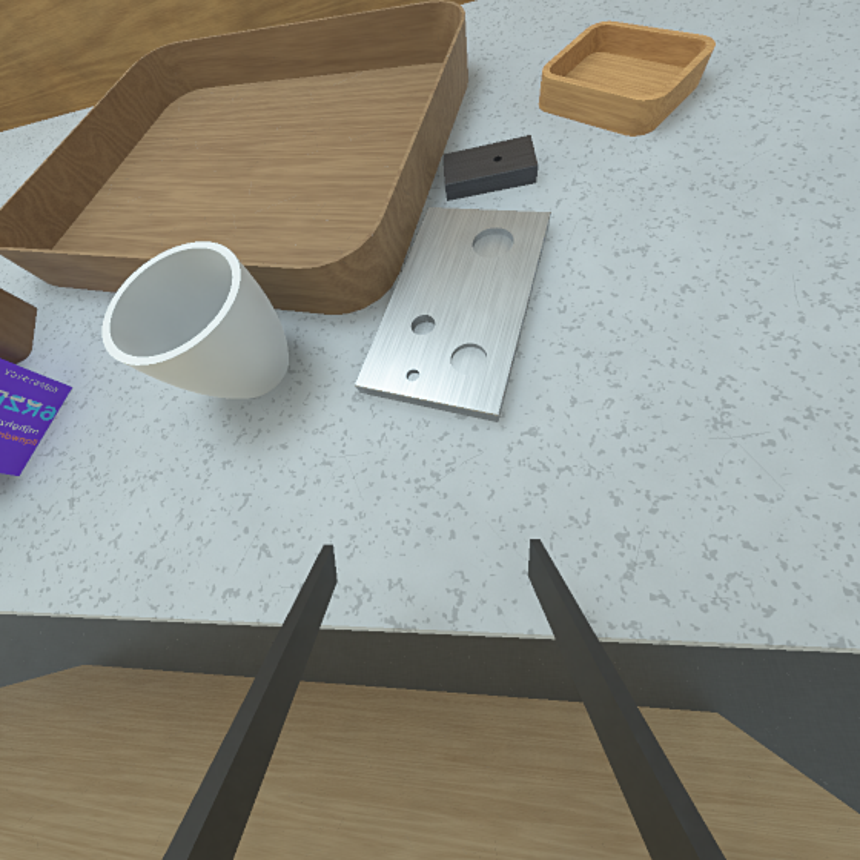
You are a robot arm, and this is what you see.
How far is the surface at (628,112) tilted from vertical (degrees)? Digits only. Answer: 1
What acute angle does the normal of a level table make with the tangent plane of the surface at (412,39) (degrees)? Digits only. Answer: 0
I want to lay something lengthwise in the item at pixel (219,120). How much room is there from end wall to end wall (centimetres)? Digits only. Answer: 37.6
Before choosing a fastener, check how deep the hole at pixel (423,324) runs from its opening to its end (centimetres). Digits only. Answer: 0.7
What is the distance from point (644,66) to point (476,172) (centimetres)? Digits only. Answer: 17.1
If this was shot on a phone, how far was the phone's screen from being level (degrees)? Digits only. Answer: 23
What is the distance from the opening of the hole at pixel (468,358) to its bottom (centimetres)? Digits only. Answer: 0.4
